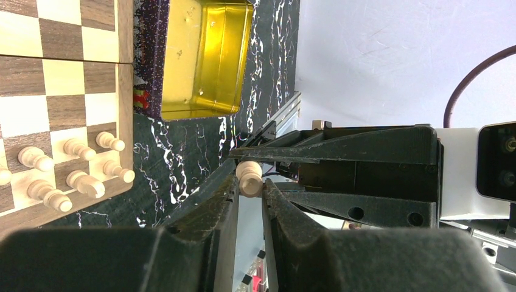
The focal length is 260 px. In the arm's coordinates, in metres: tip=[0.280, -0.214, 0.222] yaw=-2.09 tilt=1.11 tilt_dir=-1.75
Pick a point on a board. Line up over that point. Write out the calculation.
Board: at (67, 97)
Spot straight below the gripper: (249, 179)
Error right in the image ≈ 0.011 m, after correcting for the viewing angle (in raw pixels, the point is left of the landing spot)
Error up in the image ≈ 0.013 m
Image right, in the arm's axes = (cos(yaw), sin(yaw)) = (cos(-2.09), sin(-2.09)) = (-0.496, -0.868)
Image up, in the arm's axes = (-sin(yaw), cos(yaw)) = (0.868, -0.496)
Move = error right × image right + error up × image up = 0.011 × (-0.496, -0.868) + 0.013 × (0.868, -0.496) = (0.006, -0.016) m
New position = tip + move = (0.280, -0.214) + (0.006, -0.016) = (0.286, -0.230) m
Length of the move = √(0.006² + (-0.016)²) = 0.017 m
Lined up before the move (within 0.02 m)? 0.017 < 0.02, so yes
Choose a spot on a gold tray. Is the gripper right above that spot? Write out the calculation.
Gold tray: at (209, 30)
Spot straight below the gripper: (249, 179)
Error right in the image ≈ 0.242 m, after correcting for the viewing angle (in raw pixels, the point is left of the landing spot)
Error up in the image ≈ 0.034 m
Image right, in the arm's axes = (cos(yaw), sin(yaw)) = (cos(-2.09), sin(-2.09)) = (-0.496, -0.868)
Image up, in the arm's axes = (-sin(yaw), cos(yaw)) = (0.868, -0.496)
Move = error right × image right + error up × image up = 0.242 × (-0.496, -0.868) + 0.034 × (0.868, -0.496) = (-0.091, -0.227) m
New position = tip + move = (0.280, -0.214) + (-0.091, -0.227) = (0.189, -0.441) m
Length of the move = √((-0.091)² + (-0.227)²) = 0.245 m
Lined up (within 0.02 m)? 0.245 ≥ 0.02, so no
